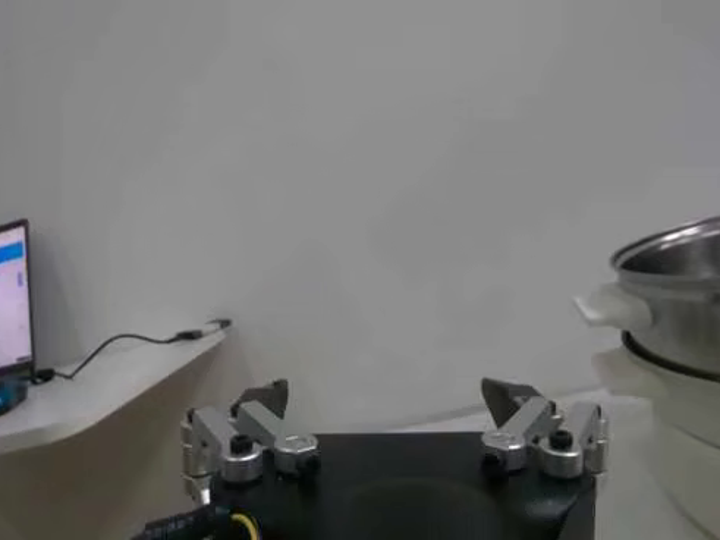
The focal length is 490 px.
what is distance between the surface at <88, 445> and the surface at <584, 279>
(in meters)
Approx. 0.858 meters

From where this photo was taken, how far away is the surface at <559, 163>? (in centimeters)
Approx. 66.9 centimeters

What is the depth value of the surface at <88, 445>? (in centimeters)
Approx. 83.2 centimeters

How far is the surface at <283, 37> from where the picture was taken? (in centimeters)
Approx. 70.4 centimeters

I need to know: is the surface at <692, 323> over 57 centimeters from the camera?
No

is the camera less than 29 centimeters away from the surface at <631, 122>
No

